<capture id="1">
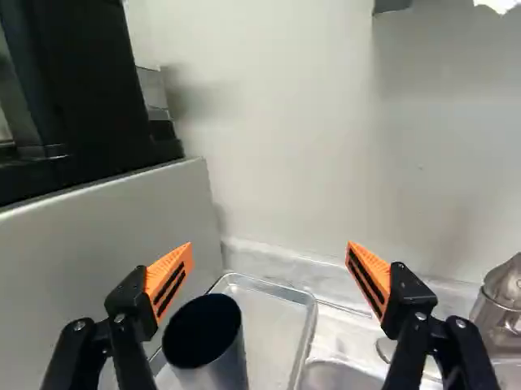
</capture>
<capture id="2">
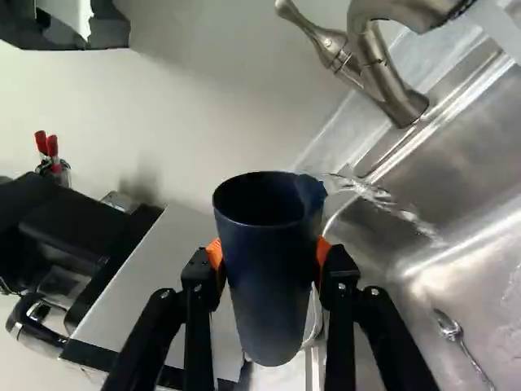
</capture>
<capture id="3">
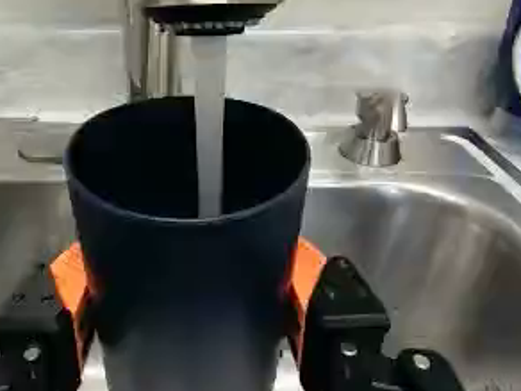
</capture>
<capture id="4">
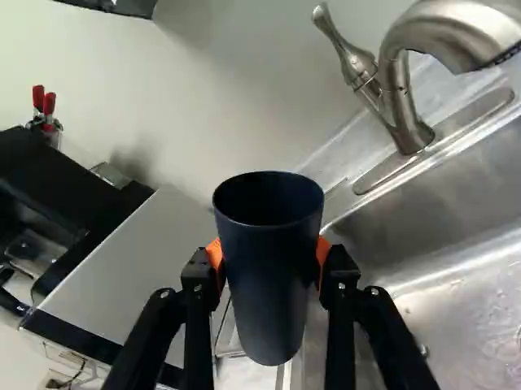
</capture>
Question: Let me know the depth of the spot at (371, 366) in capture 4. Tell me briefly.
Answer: 12.0 inches, roughly.

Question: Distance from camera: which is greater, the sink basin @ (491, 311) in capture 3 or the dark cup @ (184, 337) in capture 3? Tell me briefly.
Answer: My answer is the sink basin.

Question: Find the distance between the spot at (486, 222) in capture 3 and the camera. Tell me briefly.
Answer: Maybe 13.9 inches.

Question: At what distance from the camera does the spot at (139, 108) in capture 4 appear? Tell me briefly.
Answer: About 19.3 inches from the camera.

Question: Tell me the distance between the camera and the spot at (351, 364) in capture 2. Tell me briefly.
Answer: 3.3 inches from the camera.

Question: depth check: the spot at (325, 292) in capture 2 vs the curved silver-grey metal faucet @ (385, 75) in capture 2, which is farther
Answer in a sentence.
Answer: I'd go with the curved silver-grey metal faucet @ (385, 75) in capture 2.

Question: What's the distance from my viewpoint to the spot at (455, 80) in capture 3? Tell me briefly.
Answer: Approximately 18.5 inches.

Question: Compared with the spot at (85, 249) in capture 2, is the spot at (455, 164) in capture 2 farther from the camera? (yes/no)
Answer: No

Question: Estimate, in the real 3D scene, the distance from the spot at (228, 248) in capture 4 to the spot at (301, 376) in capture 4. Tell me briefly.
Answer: About 10.4 inches.

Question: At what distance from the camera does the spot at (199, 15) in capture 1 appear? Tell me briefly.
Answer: That's 14.1 inches.

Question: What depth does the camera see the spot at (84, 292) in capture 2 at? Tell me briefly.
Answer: The spot at (84, 292) in capture 2 sits about 13.7 inches away.

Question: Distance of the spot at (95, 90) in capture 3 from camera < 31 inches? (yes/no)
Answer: Yes

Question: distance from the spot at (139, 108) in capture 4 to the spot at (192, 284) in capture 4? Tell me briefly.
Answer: I get 21.5 inches.

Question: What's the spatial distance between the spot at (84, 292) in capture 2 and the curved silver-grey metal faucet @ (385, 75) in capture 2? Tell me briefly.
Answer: I get 23.3 inches.

